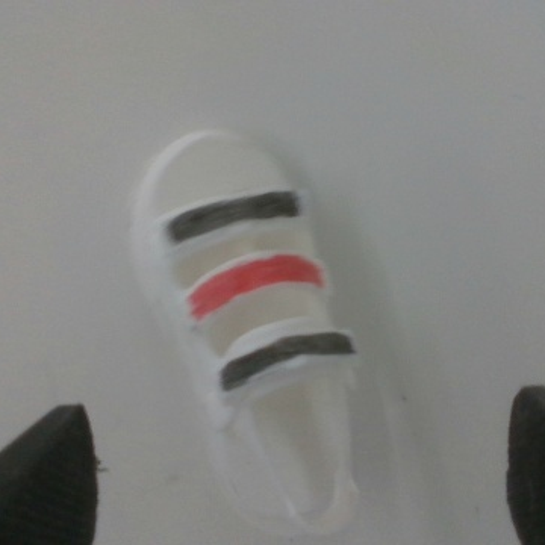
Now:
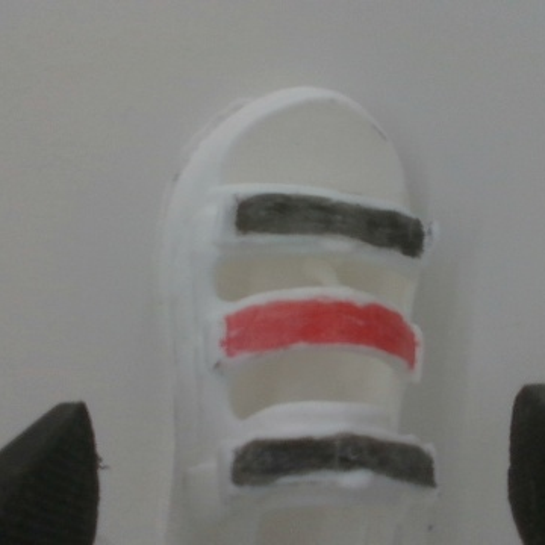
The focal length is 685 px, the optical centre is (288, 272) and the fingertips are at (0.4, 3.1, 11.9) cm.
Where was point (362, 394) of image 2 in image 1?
[293, 312]
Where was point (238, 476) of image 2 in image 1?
[226, 385]
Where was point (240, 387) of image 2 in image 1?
[214, 336]
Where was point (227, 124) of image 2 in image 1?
[148, 178]
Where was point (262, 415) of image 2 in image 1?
[231, 347]
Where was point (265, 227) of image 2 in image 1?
[191, 233]
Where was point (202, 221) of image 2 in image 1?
[153, 245]
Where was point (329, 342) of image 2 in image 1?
[255, 288]
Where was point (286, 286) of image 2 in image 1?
[220, 264]
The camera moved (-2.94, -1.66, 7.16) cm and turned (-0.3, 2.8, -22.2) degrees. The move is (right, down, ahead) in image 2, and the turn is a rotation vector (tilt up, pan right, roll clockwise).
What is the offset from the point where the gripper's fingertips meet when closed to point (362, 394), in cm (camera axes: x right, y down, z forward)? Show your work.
Match in image 1: (293, 312)
Lens distortion: small
Corrected for the turn = (293, 312) rotated by (0.3, -2.8, 22.2) degrees = (246, 301)
Disparity in x = 246 - 362 = -116 px
Pixels from centre = 246 - 288 = -42 px
Depth = (focal length * move right - pixels from centre * move ahead) / disparity = (685 * (-2.94) - (-42) * 7.16) / (-116) = (-2013.9 - (-300.72)) / (-116) = -1713.18 / (-116) = 14.8 cm
Right of the camera = (x - centre x) * depth / focal length = (362 - 288) * 14.8 / 685 = 1.6 cm
Down from the camera = (y - centre y) * depth / focal length = (394 - 272) * 14.8 / 685 = 2.6 cm
From the fingertips = (right, down, depth) - fingertips = (1.6, 2.6, 14.8) - (0.4, 3.1, 11.9) = (1.2, -0.5, 2.9) cm
Would the fingertips close on that exact spot? no
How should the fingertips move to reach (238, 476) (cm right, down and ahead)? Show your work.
Match in image 1: (226, 385)
Lens distortion: small
Corrected for the turn = (226, 385) rotated by (0.3, -2.8, 22.2) degrees = (155, 344)
Disparity in y = 344 - 476 = -132 px
Pixels from centre = 344 - 272 = 72 px
Depth = (focal length * move down - pixels from centre * move ahead) / disparity = (685 * (-1.66) - 72 * 7.16) / (-132) = (-1137.1 - 515.52) / (-132) = -1652.62 / (-132) = 12.5 cm
Right of the camera = (x - centre x) * depth / focal length = (238 - 288) * 12.5 / 685 = -0.9 cm
Down from the camera = (y - centre y) * depth / focal length = (476 - 272) * 12.5 / 685 = 3.7 cm
From the fingertips = (right, down, depth) - fingertips = (-0.9, 3.7, 12.5) - (0.4, 3.1, 11.9) = (-1.3, 0.6, 0.6) cm
Would the fingertips close on that exact spot? yes
